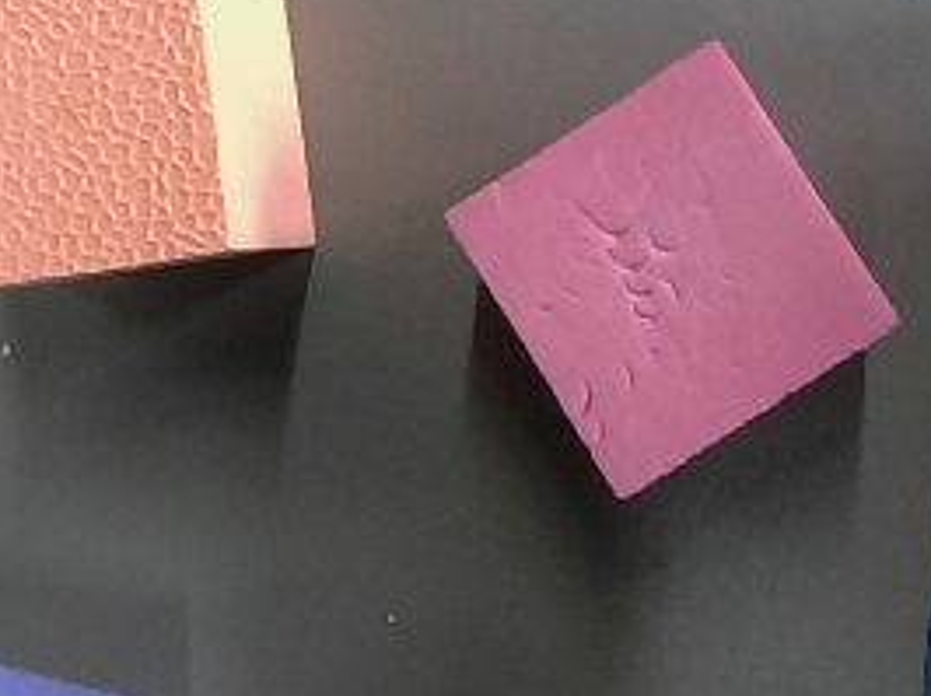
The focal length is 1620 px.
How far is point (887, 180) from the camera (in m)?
0.344
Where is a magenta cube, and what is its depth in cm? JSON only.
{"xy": [670, 267], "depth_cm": 29.2}
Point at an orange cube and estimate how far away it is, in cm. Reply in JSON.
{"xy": [103, 162], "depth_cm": 30.3}
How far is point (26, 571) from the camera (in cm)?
36.6
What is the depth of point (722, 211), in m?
0.291
